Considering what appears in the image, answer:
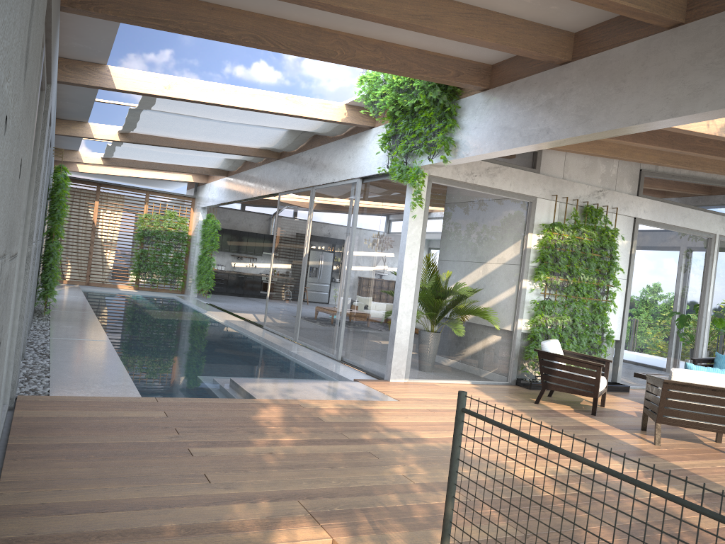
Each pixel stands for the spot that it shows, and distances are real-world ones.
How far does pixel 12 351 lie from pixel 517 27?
481 centimetres

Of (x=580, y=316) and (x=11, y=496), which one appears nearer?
(x=11, y=496)

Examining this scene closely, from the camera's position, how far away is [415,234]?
312 inches

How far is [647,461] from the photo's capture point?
17.6 ft

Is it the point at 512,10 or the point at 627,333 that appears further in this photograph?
the point at 627,333

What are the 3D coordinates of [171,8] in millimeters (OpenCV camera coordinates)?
(-1585, -2184, 5214)

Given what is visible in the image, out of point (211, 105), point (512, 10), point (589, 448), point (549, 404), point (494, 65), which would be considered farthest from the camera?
point (211, 105)

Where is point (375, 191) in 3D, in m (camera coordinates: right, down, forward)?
(0.19, -1.15, 8.99)

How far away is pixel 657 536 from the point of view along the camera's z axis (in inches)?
143

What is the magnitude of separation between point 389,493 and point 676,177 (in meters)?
8.40

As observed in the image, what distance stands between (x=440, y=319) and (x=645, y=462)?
336 centimetres

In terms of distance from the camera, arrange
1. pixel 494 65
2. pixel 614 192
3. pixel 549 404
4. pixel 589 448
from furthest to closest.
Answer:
1. pixel 614 192
2. pixel 549 404
3. pixel 494 65
4. pixel 589 448

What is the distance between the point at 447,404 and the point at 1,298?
5477 mm

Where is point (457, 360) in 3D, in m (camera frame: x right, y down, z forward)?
(1.26, 1.18, 8.38)

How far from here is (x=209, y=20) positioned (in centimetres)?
536

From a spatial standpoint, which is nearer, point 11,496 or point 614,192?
point 11,496

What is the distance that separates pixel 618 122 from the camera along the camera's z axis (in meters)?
5.05

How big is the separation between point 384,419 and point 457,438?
3.45 metres

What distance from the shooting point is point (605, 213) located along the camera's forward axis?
9.42m

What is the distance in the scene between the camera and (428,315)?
26.7 feet

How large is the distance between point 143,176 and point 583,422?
14.8 meters

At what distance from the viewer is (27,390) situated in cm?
538

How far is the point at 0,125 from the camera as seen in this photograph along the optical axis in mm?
1309
